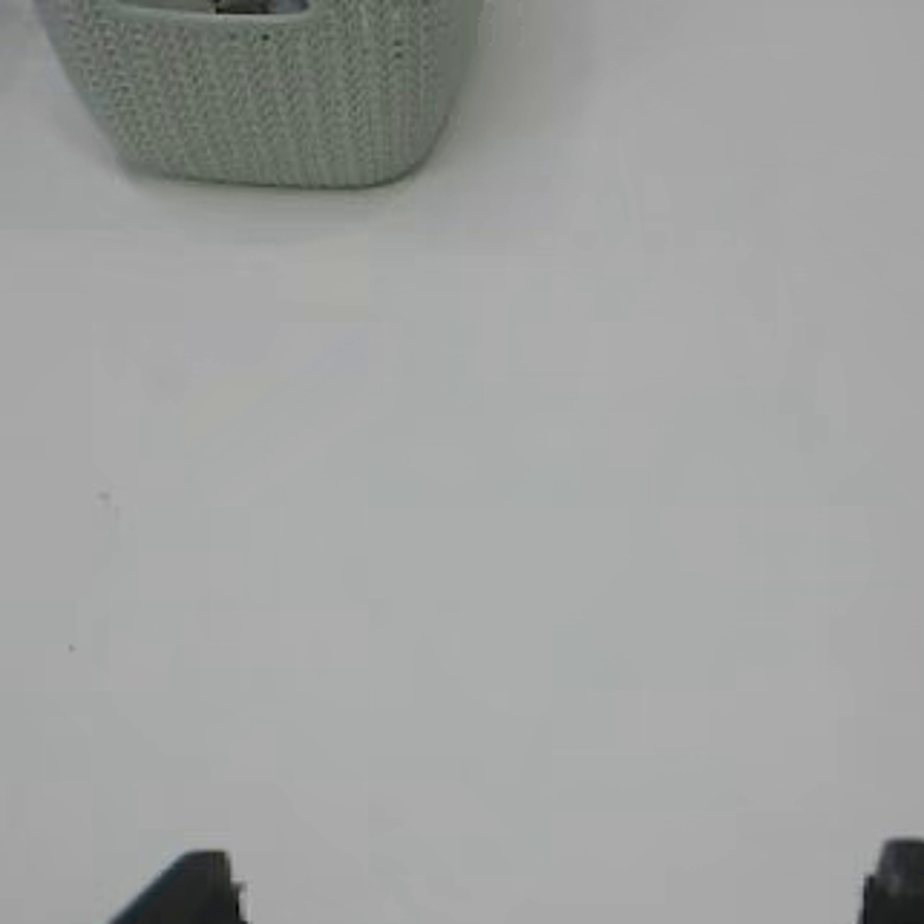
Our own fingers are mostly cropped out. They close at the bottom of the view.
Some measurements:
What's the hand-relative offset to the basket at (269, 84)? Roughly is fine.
Left 9cm, up 3cm, forward 41cm.

